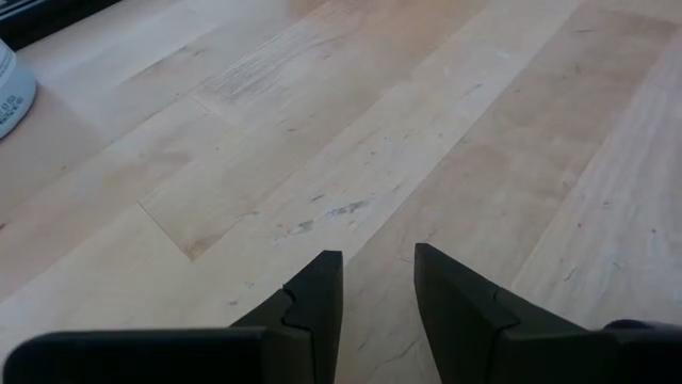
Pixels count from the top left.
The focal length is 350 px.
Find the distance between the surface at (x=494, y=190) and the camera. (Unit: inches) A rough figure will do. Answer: 5 inches.
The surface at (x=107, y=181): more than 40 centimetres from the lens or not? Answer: No.
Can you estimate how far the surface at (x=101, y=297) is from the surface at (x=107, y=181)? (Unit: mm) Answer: 61 millimetres.
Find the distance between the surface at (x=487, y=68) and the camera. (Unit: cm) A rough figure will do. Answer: 18 centimetres.
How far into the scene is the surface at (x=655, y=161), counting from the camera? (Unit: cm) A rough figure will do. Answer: 14 centimetres.
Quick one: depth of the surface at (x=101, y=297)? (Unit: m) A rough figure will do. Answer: 0.13 metres.
